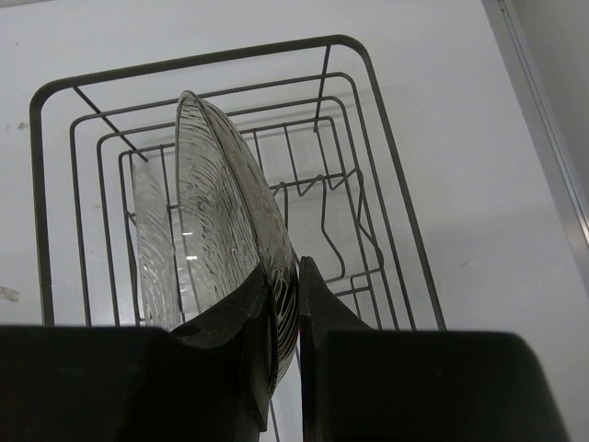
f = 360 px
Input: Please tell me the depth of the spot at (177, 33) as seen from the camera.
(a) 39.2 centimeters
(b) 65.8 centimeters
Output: a
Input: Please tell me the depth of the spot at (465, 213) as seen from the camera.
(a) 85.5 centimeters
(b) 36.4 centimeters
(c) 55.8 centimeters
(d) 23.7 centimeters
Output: b
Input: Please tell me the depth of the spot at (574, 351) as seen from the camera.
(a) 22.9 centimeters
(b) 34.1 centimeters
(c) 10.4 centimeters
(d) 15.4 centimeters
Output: b
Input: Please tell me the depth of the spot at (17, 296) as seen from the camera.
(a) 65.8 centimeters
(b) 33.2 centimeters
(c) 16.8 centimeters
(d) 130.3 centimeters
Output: b
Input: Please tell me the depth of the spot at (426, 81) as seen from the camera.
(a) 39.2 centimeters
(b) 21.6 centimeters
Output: a
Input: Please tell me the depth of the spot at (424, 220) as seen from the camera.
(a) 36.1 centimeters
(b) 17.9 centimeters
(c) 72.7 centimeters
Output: a
